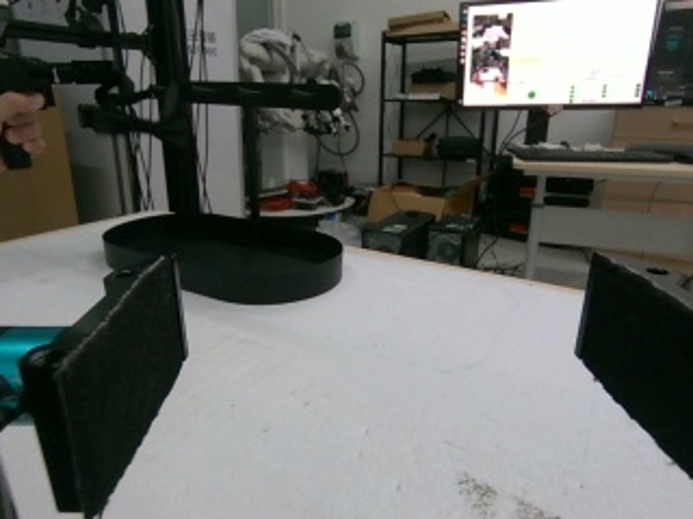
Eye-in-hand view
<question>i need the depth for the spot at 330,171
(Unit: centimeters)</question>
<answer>336.2</answer>
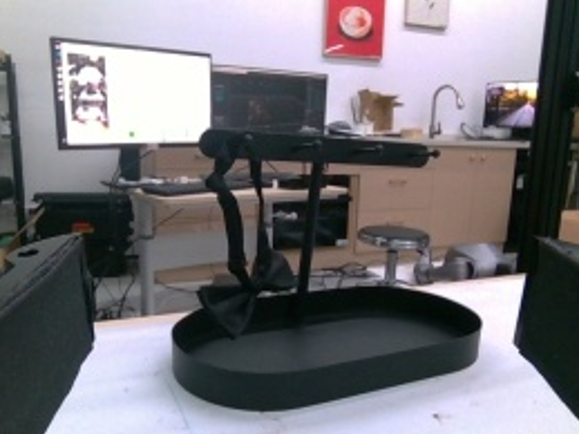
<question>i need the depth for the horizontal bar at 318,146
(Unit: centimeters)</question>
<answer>45.3</answer>
